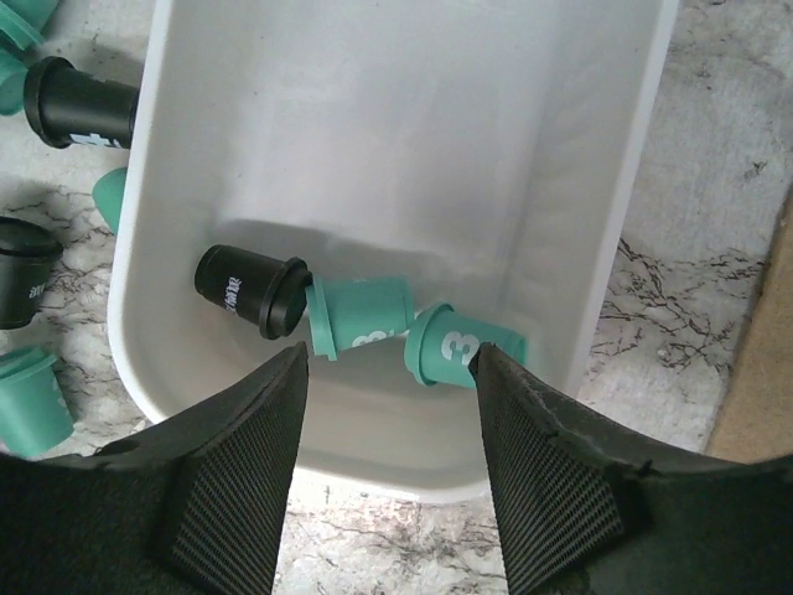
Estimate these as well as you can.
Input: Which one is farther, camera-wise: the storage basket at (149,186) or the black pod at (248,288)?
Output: black pod
